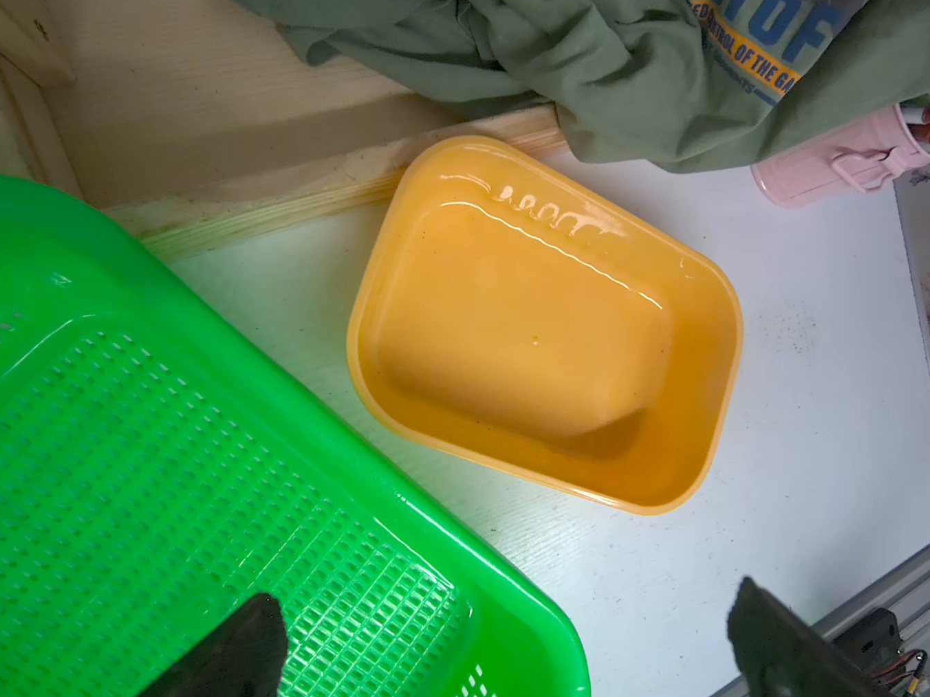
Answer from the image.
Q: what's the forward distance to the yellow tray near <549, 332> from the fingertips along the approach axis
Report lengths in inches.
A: 9.7 in
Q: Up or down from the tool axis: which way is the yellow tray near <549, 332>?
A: down
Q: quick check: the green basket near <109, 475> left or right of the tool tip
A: left
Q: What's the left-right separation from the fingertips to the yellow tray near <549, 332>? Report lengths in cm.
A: right by 2.7 cm
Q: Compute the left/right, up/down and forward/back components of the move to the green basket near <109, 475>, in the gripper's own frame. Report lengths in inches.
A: left by 8.7 in, down by 3.2 in and forward by 5.3 in
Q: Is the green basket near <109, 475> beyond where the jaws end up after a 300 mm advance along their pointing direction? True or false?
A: false
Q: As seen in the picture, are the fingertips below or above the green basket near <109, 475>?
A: below
